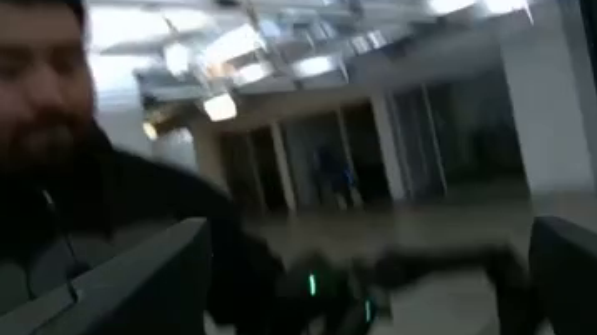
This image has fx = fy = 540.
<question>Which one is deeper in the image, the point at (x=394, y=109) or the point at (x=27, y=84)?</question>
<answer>The point at (x=394, y=109) is deeper.</answer>
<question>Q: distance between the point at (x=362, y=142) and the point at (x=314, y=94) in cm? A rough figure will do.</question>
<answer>~71 centimetres</answer>
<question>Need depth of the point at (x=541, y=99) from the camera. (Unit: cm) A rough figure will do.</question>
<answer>The camera is 509 centimetres from the point at (x=541, y=99).</answer>
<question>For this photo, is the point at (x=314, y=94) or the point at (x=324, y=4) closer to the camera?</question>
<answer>The point at (x=324, y=4) is nearer the lens.</answer>
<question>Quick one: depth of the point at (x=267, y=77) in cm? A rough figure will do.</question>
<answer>It's 561 centimetres away.</answer>
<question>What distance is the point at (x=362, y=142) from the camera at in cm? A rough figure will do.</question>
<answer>It's roughly 561 centimetres from the lens.</answer>
